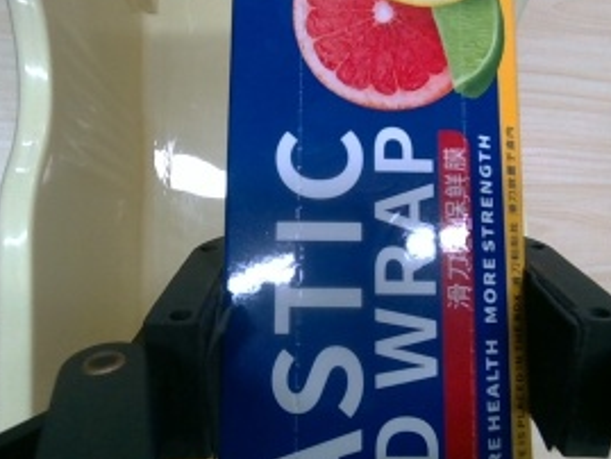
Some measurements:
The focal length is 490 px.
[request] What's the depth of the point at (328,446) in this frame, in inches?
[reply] 3.1 inches
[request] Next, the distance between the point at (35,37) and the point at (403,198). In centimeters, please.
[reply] 13.3 centimeters
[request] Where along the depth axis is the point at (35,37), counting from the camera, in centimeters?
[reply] 15.5 centimeters
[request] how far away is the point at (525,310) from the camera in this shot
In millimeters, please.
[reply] 85 millimeters
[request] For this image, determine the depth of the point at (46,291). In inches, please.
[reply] 6.0 inches
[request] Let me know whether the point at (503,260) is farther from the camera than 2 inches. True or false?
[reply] true
